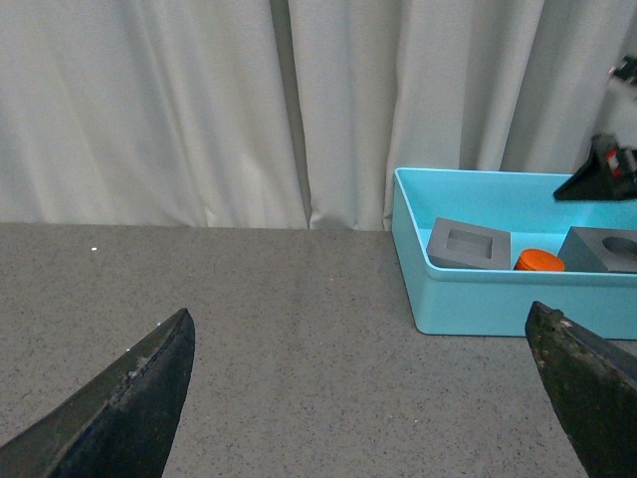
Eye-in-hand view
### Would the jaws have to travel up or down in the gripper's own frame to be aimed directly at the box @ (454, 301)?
down

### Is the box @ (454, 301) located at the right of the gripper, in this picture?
yes

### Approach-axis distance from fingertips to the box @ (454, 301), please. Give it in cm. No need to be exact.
25 cm

